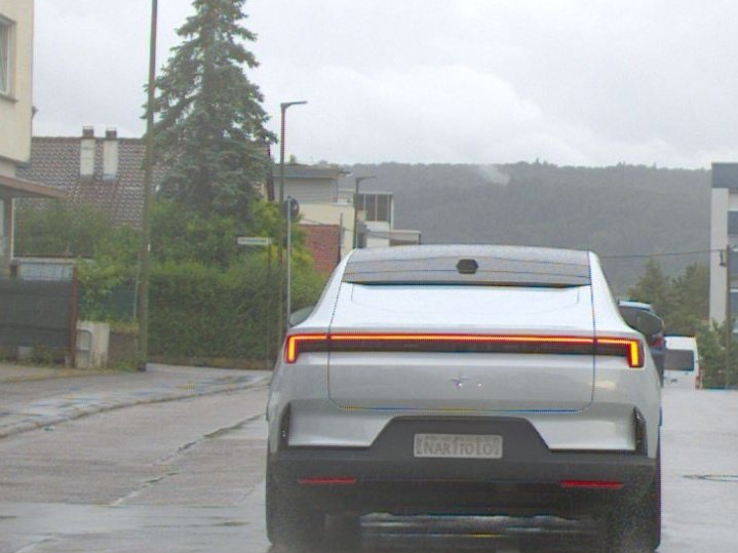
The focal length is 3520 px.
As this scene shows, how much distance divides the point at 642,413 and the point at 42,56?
47504mm

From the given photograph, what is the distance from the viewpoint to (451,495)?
16.4 metres

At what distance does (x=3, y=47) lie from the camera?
60.4m

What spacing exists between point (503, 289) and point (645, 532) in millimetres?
1354

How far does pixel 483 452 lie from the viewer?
645 inches

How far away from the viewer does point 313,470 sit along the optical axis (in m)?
16.5

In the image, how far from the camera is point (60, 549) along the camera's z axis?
677 inches

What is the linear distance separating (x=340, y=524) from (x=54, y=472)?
661 cm

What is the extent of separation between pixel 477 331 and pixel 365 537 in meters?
1.10

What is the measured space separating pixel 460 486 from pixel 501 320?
81 cm

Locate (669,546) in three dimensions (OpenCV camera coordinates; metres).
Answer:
(1.45, 1.29, 16.90)

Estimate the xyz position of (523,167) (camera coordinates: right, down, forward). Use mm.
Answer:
(726, -504, 16446)

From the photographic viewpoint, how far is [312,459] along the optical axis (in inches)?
647

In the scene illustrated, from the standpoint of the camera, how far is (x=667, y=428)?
1658 cm

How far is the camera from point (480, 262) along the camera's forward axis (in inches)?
674

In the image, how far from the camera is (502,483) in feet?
53.7

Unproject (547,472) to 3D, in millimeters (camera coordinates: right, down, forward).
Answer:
(832, 907, 16338)
